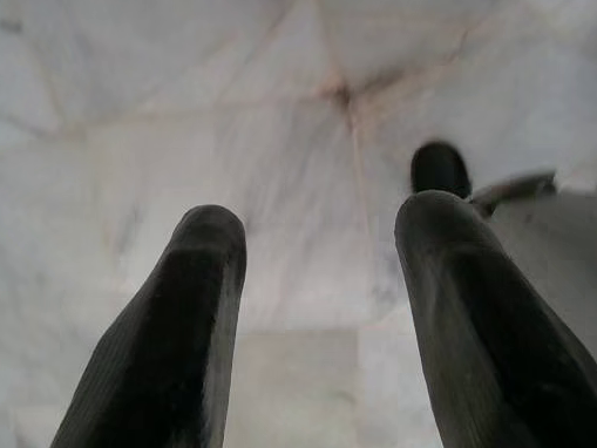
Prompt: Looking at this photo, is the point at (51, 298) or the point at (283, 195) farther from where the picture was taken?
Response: point at (51, 298)

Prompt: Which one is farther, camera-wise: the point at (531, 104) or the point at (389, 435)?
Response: point at (389, 435)

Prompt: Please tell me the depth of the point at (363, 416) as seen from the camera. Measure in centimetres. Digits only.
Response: 70.0

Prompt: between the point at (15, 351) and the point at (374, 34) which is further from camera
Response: point at (15, 351)

